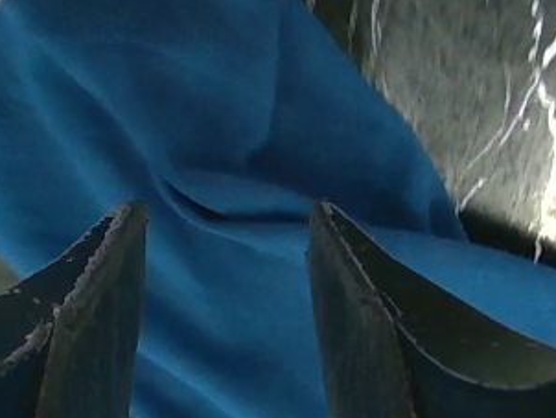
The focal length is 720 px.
I'd like the distance from the camera to the spot at (41, 54). Tell me briefly.
Somewhere near 174 mm.

Let me check the distance from the spot at (59, 205) to the spot at (54, 148). Answer in a sentence.
They're about 16 mm apart.

depth from camera for the spot at (54, 148)
Answer in a sentence.
The depth is 185 mm.

Distance of the spot at (507, 107) from the lens? Answer in a sentence.
I'd say 192 mm.

The spot at (359, 13) is how far from the camera? Tell me briefly.
Approximately 182 mm.

What's the z-distance of the spot at (527, 54) from the camera? Tell me briefly.
Maybe 187 mm.

Judging from the image, how far is the spot at (41, 54) from the spot at (553, 148)? Tell me briefly.
Approximately 136 mm.

Let me check the distance from the spot at (359, 13) to the spot at (527, 54). Answer in a sentence.
I'd say 45 mm.

